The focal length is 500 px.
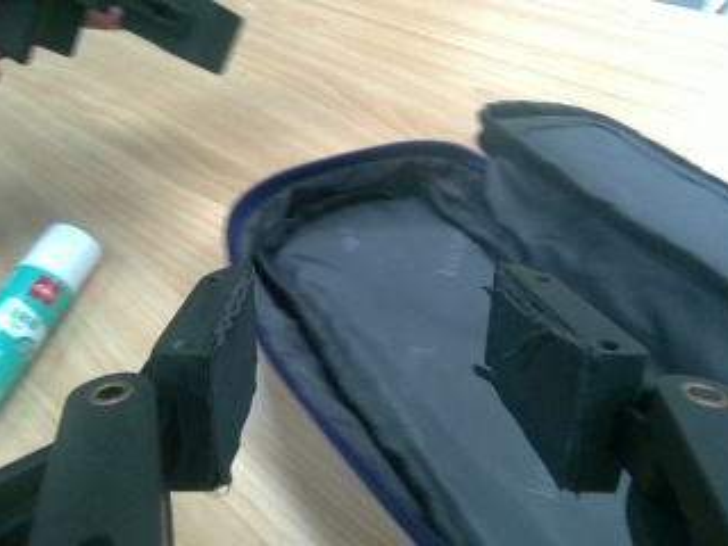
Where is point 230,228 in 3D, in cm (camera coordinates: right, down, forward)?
(-5.1, -1.7, 18.5)

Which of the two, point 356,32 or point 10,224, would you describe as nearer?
point 10,224

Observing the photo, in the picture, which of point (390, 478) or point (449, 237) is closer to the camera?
point (390, 478)

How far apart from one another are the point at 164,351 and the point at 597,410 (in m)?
0.062

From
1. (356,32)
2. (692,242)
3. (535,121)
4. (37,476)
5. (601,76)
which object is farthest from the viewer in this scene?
(356,32)

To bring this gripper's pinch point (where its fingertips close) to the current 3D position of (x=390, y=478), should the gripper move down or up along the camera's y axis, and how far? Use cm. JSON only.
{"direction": "down", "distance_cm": 5.8}

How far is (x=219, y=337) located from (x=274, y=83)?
1.001 ft

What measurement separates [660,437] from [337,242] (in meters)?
0.169

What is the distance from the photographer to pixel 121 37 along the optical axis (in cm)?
39.6

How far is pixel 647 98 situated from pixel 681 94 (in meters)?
0.023

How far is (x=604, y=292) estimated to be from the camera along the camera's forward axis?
0.199 m

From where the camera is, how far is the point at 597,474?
0.075 metres

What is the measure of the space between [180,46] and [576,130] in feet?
0.643

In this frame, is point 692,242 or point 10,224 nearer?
point 692,242

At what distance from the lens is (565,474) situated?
0.076 metres

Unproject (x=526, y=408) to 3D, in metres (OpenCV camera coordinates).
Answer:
(0.027, 0.023, 0.086)

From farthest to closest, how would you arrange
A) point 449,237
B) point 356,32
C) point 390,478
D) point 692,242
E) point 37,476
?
point 356,32 → point 449,237 → point 692,242 → point 390,478 → point 37,476

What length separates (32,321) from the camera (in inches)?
7.35

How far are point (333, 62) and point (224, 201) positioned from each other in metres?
0.161

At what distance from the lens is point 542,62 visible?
357mm

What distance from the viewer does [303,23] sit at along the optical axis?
406 mm

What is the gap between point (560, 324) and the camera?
0.079 meters

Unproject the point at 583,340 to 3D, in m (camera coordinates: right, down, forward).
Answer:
(0.031, 0.010, 0.073)

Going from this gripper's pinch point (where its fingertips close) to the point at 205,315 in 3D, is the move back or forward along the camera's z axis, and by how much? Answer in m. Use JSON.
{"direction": "back", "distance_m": 0.032}

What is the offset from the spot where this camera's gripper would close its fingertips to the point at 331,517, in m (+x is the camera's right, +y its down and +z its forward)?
(-0.012, 0.072, 0.044)

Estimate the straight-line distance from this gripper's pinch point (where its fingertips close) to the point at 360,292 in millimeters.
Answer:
92

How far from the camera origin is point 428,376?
18.1 cm
